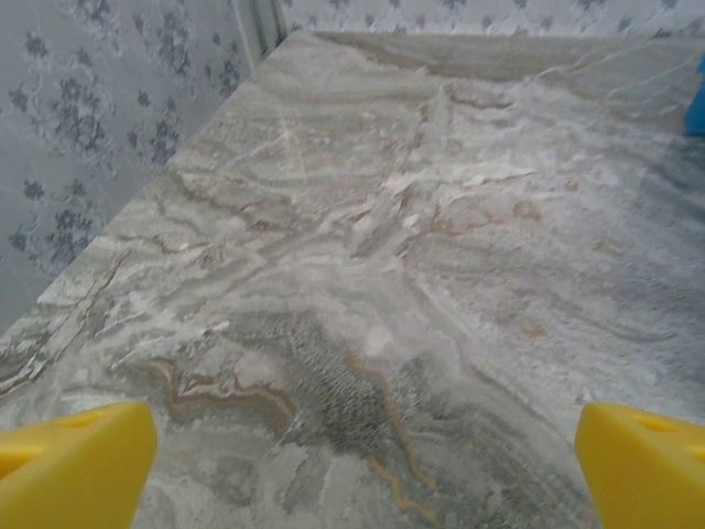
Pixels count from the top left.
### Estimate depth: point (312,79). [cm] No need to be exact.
About 35 cm

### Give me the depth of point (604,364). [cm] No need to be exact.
About 17 cm

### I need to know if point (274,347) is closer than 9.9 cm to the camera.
No

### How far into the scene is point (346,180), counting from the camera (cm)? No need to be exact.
About 26 cm

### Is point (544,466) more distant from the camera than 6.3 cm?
Yes

